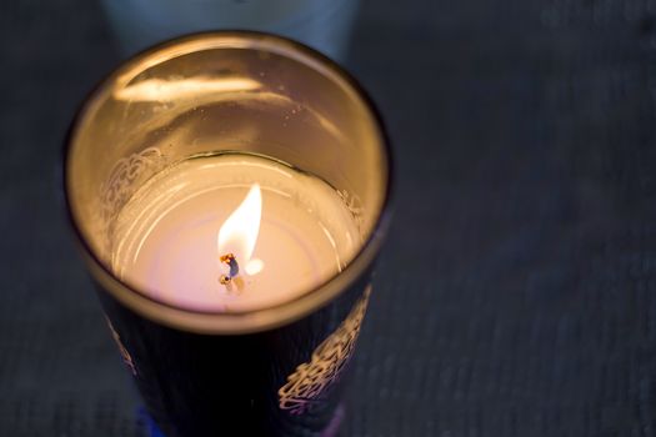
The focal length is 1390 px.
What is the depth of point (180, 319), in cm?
27.3
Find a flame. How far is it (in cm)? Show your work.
Position in the image: (244, 231)
Opposite edges: (239, 264), (254, 184)
Apparent span = √((254 − 239)² + (264 − 184)²) = 81 px
True span ≈ 1.9 cm
Distance = focal length × true span ÷ apparent span = 1390 × 1.9 ÷ 81 = 32.6 cm
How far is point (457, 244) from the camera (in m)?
0.403
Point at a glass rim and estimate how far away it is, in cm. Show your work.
Position in the image: (255, 315)
Opposite edges: (188, 330), (303, 45)
Apparent span = √((303 − 188)² + (330 − 45)²) = 307 px
True span ≈ 6.1 cm
Distance = focal length × true span ÷ apparent span = 1390 × 6.1 ÷ 307 = 27.6 cm
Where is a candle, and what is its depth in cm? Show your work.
Position in the image: (239, 226)
Opposite edges: (116, 241), (356, 226)
Apparent span = √((356 − 116)² + (241 − 226)²) = 240 px
True span ≈ 5.7 cm
Distance = focal length × true span ÷ apparent span = 1390 × 5.7 ÷ 240 = 33.0 cm
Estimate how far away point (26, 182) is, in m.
0.410
